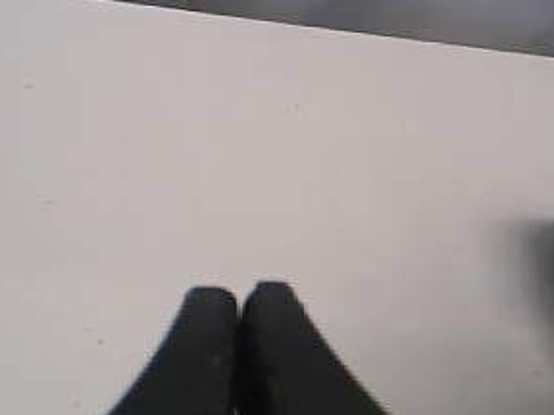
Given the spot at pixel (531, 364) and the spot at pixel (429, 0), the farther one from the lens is the spot at pixel (429, 0).
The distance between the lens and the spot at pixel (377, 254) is 18.5 inches.
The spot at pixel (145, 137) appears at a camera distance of 20.7 inches.
